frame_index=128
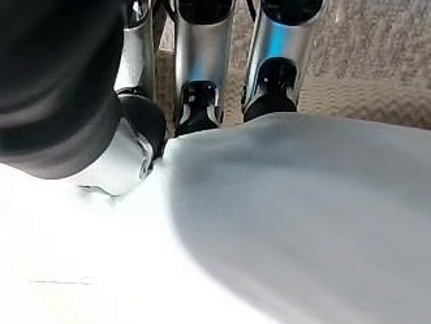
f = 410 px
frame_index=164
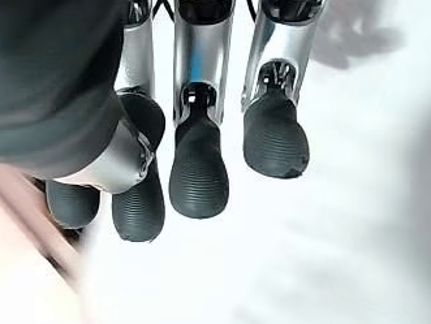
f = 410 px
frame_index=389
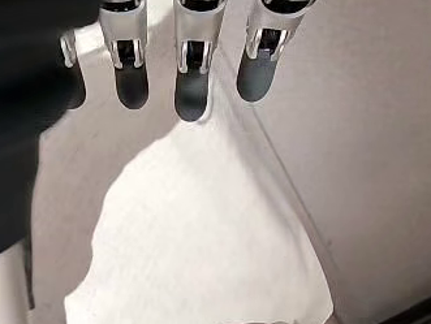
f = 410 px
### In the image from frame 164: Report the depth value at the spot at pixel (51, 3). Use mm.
The estimated depth of the spot at pixel (51, 3) from the camera is 72 millimetres.

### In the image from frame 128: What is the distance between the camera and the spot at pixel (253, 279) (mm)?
Along the camera's viewing axis, the spot at pixel (253, 279) is 128 millimetres out.

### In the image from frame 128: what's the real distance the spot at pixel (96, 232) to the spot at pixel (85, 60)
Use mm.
As the crow flies, the spot at pixel (96, 232) to the spot at pixel (85, 60) is 69 millimetres.

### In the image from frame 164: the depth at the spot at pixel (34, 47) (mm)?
The camera is separated from the spot at pixel (34, 47) by 74 millimetres.

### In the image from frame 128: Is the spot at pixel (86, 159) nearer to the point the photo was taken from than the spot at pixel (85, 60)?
No

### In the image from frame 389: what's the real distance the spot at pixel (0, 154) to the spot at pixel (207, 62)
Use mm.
The distance of the spot at pixel (0, 154) from the spot at pixel (207, 62) is about 128 millimetres.

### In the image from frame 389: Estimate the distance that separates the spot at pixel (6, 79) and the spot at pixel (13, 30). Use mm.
The distance separating the spot at pixel (6, 79) and the spot at pixel (13, 30) is roughly 8 millimetres.

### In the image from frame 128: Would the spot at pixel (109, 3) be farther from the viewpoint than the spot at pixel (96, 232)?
No

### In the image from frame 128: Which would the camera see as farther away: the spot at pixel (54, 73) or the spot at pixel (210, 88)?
Looking at the spot at pixel (54, 73) and the spot at pixel (210, 88), the one further back is the spot at pixel (210, 88).

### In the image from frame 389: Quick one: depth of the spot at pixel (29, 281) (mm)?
Seen from the camera, the spot at pixel (29, 281) lies at a depth of 92 millimetres.

